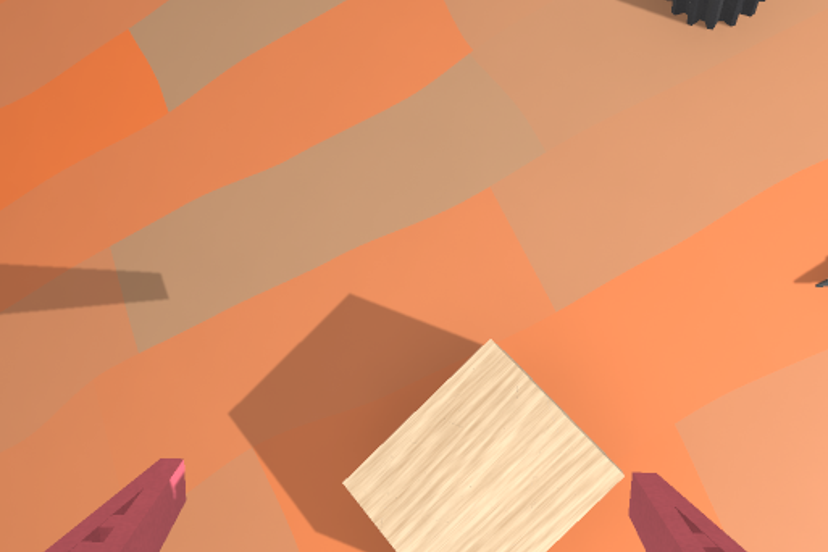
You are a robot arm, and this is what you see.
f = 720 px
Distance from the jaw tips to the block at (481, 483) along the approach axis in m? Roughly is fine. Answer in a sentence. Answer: The axial distance from the jaws to the block at (481, 483) is 0.08m.
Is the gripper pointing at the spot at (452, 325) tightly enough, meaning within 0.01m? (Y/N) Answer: N.
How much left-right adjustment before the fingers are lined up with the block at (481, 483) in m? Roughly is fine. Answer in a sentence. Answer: The side offset from the fingertips to the block at (481, 483) works out to 0.02m right.
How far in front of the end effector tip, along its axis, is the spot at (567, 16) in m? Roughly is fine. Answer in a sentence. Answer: Along where the gripper points, the separation between its tips and the spot at (567, 16) is 0.19m.
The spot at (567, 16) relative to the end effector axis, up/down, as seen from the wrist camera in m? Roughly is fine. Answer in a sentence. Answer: The end-effector-frame vertical offset from the gripper line to the spot at (567, 16) comes out to 0.11m up.
